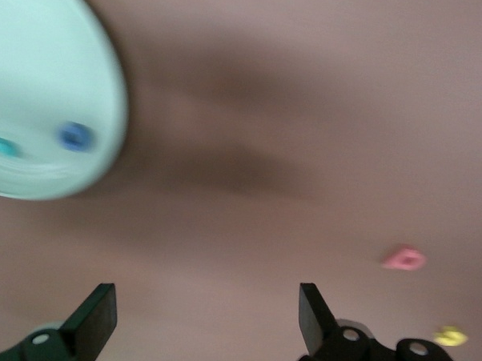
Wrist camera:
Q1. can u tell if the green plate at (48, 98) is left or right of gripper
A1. Left.

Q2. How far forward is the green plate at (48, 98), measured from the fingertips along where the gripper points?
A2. Around 10.1 cm.

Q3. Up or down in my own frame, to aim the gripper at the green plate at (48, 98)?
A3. Up.

